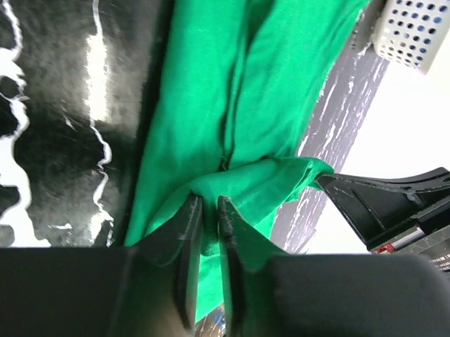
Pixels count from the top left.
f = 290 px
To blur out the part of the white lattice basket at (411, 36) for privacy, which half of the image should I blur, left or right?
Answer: Right
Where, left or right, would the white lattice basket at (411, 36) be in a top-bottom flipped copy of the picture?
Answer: Right
